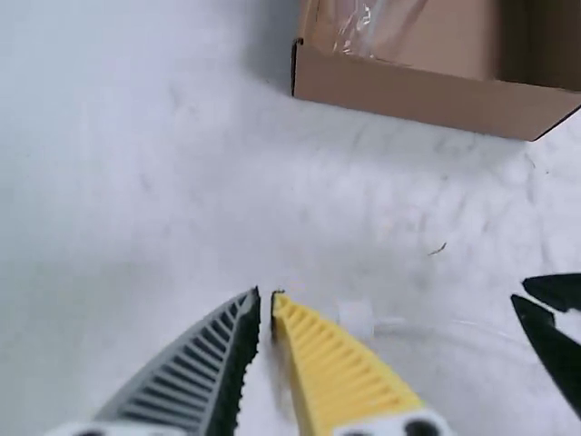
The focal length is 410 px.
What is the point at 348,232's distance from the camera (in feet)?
0.746

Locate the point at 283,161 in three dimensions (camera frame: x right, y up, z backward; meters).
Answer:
(-0.005, 0.033, -0.237)

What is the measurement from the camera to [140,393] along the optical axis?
3.09 inches

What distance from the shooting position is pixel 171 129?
24.0 cm

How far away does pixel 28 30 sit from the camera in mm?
254

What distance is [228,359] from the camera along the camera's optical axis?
91 millimetres

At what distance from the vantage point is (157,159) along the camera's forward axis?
9.24 inches

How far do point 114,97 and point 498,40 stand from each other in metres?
0.242

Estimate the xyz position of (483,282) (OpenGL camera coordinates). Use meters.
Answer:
(0.104, -0.035, -0.223)

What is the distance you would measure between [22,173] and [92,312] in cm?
8.9

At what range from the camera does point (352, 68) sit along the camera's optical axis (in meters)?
0.215

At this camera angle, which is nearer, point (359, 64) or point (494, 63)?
point (359, 64)

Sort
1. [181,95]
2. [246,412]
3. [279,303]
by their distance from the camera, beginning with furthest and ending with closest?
[181,95] > [246,412] > [279,303]

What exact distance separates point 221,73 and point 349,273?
0.143m

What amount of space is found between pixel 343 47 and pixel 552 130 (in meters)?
0.137

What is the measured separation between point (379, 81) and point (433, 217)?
0.081 meters

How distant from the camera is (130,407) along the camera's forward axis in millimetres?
76

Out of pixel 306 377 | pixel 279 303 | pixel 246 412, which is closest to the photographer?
pixel 306 377

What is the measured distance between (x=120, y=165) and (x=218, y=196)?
5.9cm

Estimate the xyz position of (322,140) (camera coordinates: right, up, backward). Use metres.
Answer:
(0.018, 0.046, -0.241)

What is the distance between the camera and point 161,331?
211 millimetres

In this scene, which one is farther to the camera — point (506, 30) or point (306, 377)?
point (506, 30)
